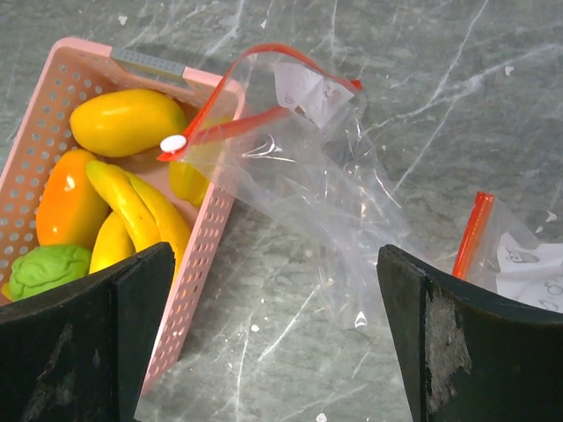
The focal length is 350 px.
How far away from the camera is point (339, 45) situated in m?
0.368

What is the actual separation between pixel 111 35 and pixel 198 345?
0.382 meters

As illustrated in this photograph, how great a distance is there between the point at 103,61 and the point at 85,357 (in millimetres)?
339

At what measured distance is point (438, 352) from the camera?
0.094 meters

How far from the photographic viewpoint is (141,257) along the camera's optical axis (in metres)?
0.118

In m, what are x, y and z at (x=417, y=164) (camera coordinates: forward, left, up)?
(0.341, -0.128, 0.043)

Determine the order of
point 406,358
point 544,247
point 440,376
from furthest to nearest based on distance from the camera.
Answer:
point 544,247 → point 406,358 → point 440,376

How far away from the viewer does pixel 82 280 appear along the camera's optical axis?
0.096 meters

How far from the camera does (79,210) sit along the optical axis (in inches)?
13.55

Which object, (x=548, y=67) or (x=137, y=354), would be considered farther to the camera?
(x=548, y=67)

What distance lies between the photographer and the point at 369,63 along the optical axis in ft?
1.181

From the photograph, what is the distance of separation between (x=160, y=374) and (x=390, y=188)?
0.288m

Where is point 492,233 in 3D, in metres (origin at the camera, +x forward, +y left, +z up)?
(0.323, -0.192, -0.023)

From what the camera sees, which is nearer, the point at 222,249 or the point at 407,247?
the point at 407,247

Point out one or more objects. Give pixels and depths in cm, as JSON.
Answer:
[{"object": "zip-top bag", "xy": [325, 184], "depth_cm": 35.5}]

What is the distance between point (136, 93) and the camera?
349 mm

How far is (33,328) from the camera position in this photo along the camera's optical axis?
0.064 meters

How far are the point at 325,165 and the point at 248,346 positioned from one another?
202mm
